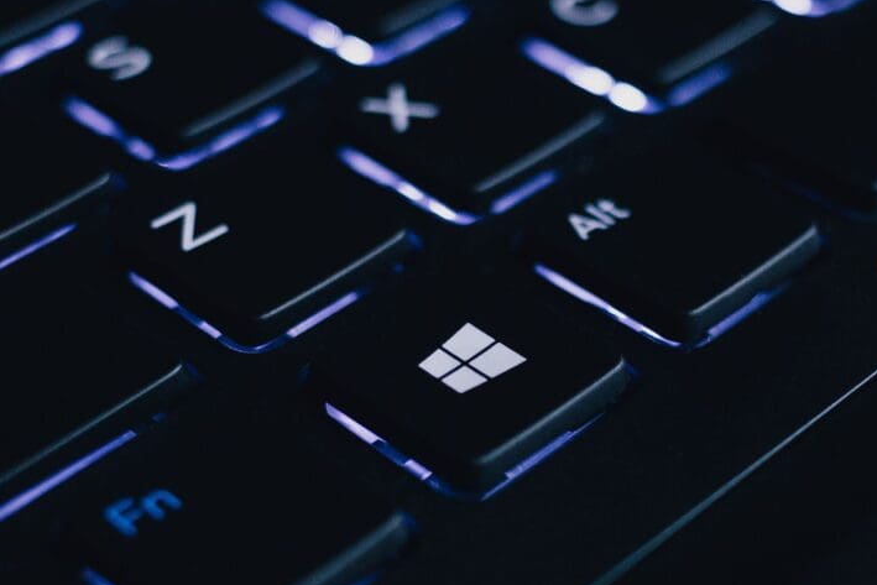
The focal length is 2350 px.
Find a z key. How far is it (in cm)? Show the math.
Position in the image: (265, 239)
Edges: (125, 249), (407, 231)
Size in the image = sqrt((407 - 125)^2 + (249 - 231)^2) = 283 px
Actual size: about 2.1 cm
Distance = focal length * actual size / size in the image = 2350 * 2.1 / 283 = 17.4 cm
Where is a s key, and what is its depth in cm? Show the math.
Position in the image: (184, 78)
Edges: (69, 95), (313, 57)
Size in the image = sqrt((313 - 69)^2 + (95 - 57)^2) = 247 px
Actual size: about 2.0 cm
Distance = focal length * actual size / size in the image = 2350 * 2.0 / 247 = 19.0 cm
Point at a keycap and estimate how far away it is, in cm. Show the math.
Position in the image: (234, 534)
Edges: (71, 537), (408, 534)
Size in the image = sqrt((408 - 71)^2 + (537 - 534)^2) = 337 px
Actual size: about 2.2 cm
Distance = focal length * actual size / size in the image = 2350 * 2.2 / 337 = 15.3 cm
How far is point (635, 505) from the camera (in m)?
0.159
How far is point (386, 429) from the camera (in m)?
0.159
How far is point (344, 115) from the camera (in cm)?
18.4
